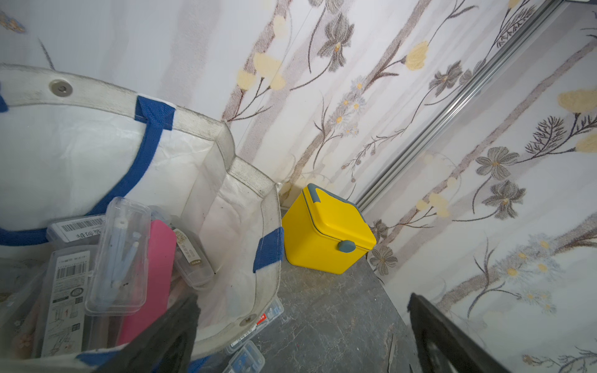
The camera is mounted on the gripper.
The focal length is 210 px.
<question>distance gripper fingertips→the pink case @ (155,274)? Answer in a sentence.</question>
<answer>The gap between the jaw tips and the pink case @ (155,274) is about 25.0 centimetres.</answer>
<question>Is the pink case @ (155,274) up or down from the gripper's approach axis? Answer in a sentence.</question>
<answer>To aim directly at the pink case @ (155,274), the end effector must shift, in its own frame, down.</answer>
